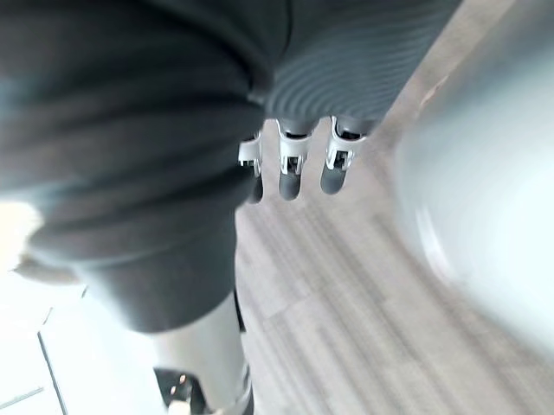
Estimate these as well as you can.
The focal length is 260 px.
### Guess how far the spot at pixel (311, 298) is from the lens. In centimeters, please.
about 72.8cm

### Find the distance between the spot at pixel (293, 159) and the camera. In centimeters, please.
about 17.0cm

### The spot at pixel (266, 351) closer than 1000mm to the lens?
yes

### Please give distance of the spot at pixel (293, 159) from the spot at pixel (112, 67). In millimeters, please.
about 135mm

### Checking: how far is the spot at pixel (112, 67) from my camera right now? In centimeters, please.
about 4.1cm

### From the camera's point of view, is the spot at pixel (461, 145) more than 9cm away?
yes

